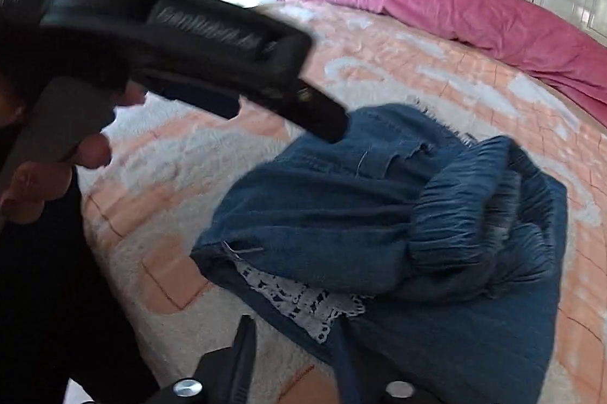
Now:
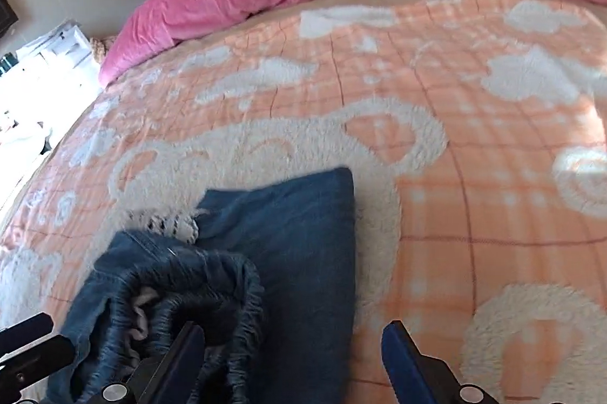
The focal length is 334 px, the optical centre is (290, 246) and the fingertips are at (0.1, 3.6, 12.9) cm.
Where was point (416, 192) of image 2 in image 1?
[585, 234]
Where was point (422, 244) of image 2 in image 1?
[586, 260]
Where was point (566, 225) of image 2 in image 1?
out of view
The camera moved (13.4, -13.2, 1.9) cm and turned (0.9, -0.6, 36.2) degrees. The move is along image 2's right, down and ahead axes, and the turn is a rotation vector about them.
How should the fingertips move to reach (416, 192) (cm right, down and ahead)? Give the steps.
Same point in image 1: (585, 234)
Lens distortion: too large to triangulate
Estimated depth ~ 19.3 cm
Right of the camera ~ 7.8 cm
Down from the camera ~ -3.3 cm
From the fingertips = (right, down, depth) - fingertips = (7.8, -3.3, 19.3) - (0.1, 3.6, 12.9) = (7.7, -6.9, 6.4) cm
Between the fingers? no
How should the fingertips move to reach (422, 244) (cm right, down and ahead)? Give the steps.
Same point in image 1: (586, 260)
Lens distortion: too large to triangulate
Estimated depth ~ 17.2 cm
Right of the camera ~ 7.2 cm
Down from the camera ~ -0.1 cm
From the fingertips = (right, down, depth) - fingertips = (7.2, -0.1, 17.2) - (0.1, 3.6, 12.9) = (7.1, -3.7, 4.3) cm
Between the fingers? no
